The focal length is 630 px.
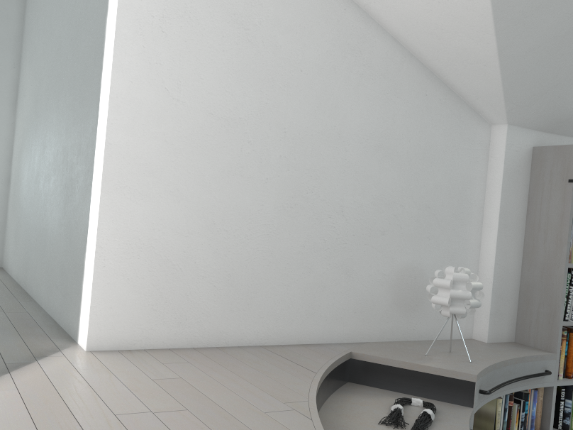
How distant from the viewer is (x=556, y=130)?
440cm

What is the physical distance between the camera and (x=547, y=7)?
3279 millimetres

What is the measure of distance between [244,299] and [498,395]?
1.60m

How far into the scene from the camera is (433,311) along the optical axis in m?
4.13

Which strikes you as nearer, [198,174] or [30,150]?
[198,174]

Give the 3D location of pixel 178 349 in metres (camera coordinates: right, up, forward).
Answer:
(-0.55, -0.69, 3.21)

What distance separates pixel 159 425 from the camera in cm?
209

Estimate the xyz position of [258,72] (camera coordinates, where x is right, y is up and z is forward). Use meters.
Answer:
(-0.15, 0.77, 3.40)

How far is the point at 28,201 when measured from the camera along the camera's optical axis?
16.0ft

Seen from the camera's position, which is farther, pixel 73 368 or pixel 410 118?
pixel 410 118

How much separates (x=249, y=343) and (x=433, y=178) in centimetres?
162

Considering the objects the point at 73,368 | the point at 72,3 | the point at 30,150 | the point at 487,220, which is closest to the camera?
the point at 73,368

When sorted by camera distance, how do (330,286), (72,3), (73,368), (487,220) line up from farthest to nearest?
1. (487,220)
2. (72,3)
3. (330,286)
4. (73,368)

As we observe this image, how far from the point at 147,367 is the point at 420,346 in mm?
1804

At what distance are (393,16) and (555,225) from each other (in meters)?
1.75

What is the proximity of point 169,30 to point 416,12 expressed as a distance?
4.53 feet

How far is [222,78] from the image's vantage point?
329 centimetres

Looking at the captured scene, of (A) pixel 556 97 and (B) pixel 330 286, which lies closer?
(B) pixel 330 286

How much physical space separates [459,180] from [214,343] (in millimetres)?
1984

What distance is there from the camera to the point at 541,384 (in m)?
3.99

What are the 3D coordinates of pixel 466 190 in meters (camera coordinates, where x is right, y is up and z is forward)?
(1.21, 0.16, 4.22)

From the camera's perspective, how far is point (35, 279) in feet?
14.2

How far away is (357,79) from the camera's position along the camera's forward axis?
3.73 meters
